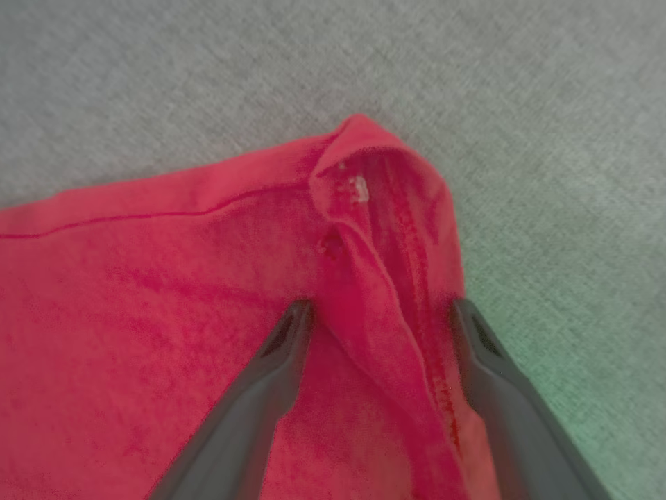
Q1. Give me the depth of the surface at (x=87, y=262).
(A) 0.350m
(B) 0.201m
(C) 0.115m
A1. C

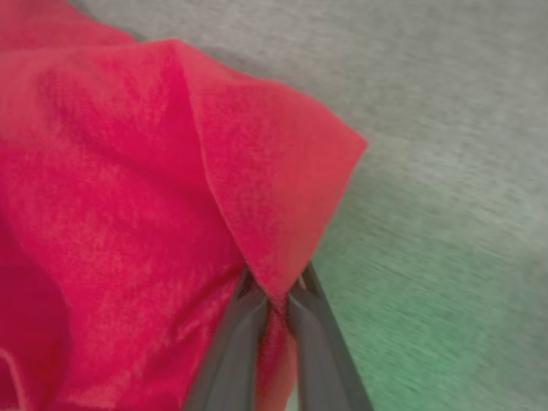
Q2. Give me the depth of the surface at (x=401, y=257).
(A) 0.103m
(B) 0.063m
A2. A

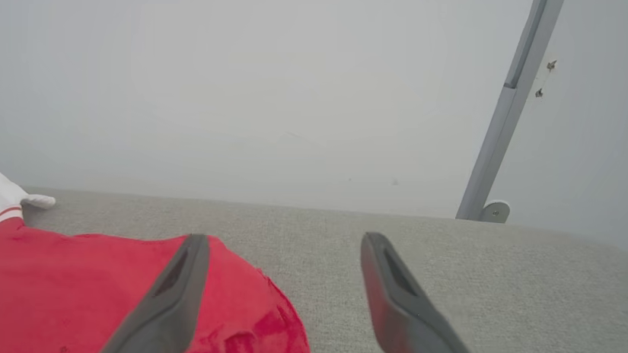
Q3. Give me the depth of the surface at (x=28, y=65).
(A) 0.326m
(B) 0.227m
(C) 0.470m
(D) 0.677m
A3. C

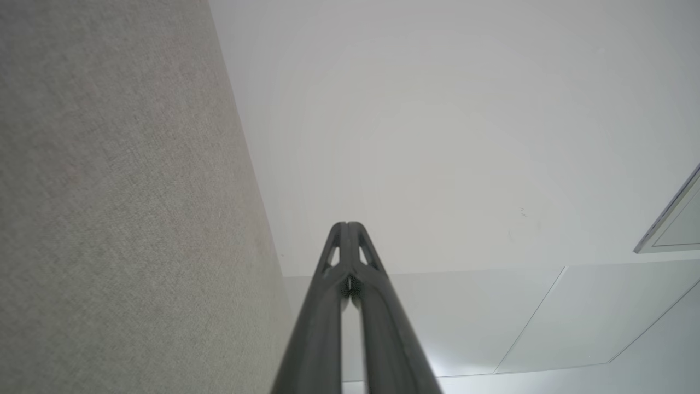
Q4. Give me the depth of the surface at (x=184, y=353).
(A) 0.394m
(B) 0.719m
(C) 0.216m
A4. C

